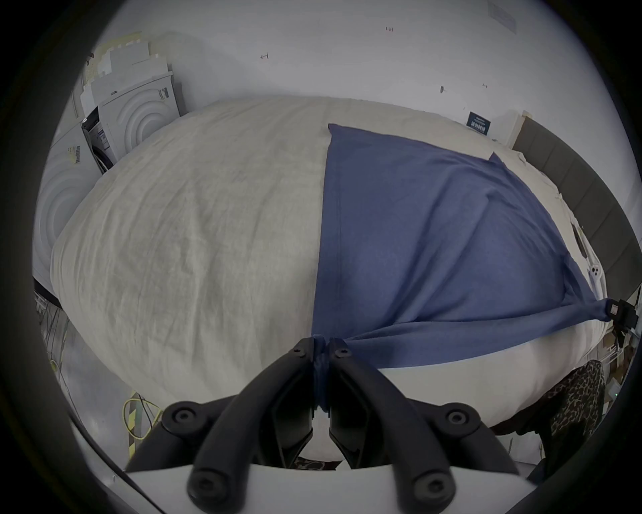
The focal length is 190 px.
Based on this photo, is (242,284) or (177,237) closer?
(242,284)

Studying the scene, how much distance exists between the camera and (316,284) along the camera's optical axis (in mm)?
156

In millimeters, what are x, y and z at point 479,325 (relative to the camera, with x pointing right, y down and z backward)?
(150, 64, -132)

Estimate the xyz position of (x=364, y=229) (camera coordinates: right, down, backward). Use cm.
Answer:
(4.4, -2.9, -18.9)

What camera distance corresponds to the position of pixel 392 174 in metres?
0.250

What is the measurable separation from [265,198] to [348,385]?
8.27 inches

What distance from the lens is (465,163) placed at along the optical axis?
1.013ft

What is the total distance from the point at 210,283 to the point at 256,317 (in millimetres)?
55

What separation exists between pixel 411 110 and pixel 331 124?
0.685 metres

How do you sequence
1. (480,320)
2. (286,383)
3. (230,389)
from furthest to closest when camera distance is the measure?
(480,320) > (230,389) > (286,383)

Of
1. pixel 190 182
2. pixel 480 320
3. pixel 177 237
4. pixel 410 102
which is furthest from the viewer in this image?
pixel 410 102

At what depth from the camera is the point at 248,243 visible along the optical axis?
6.99 inches

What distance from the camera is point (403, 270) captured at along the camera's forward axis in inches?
6.38

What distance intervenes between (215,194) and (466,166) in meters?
0.473

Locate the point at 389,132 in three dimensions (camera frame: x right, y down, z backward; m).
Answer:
(0.160, -0.295, -0.367)

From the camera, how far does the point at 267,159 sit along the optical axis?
0.894ft

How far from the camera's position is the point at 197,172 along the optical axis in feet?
0.850

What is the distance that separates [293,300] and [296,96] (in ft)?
3.332

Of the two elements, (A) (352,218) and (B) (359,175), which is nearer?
(A) (352,218)

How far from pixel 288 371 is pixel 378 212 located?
0.182m

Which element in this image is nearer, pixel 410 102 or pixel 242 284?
pixel 242 284

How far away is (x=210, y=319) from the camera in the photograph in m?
0.134

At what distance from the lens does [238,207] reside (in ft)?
0.680
